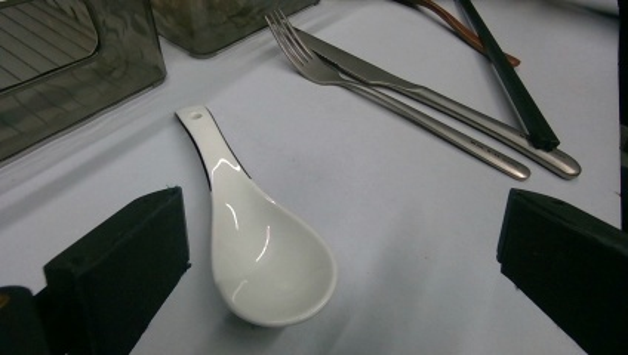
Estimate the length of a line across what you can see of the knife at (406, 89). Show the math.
True size ≈ 20.1 cm
Edge pixels: (301, 38), (579, 173)
Size in pixels = √((579 - 301)² + (173 - 38)²) = 309 px
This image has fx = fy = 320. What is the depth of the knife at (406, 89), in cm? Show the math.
Distance = focal length · true size / size in pixels = 320 · 20.1 / 309 = 20.8 cm
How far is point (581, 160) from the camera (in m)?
0.205
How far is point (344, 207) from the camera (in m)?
0.157
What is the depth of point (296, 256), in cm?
12.3
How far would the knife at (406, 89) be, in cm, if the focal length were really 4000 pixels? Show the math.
Distance = focal length · true size / size in pixels = 4000 · 20.1 / 309 = 260.2 cm
